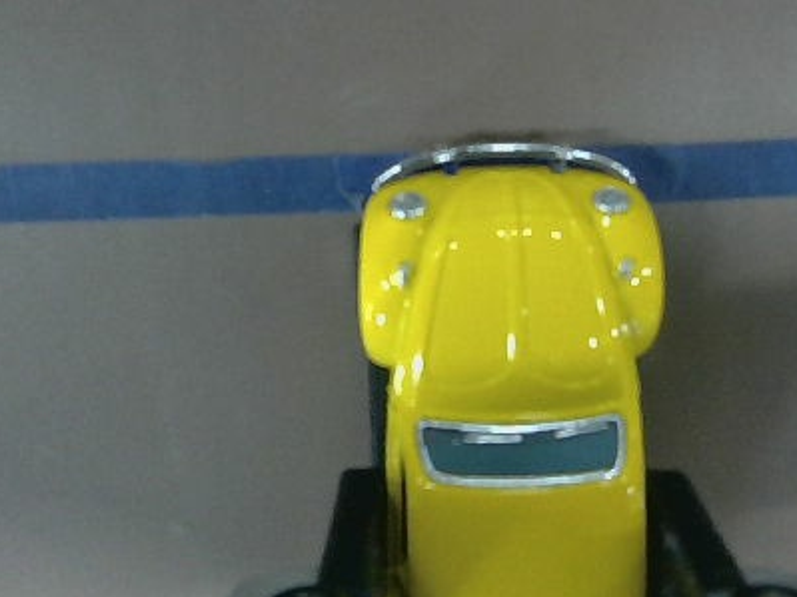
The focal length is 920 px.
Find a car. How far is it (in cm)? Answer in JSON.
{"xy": [516, 328], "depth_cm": 14.0}
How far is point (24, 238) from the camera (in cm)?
16.3
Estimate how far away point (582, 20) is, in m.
0.161
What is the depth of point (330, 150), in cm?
16.3
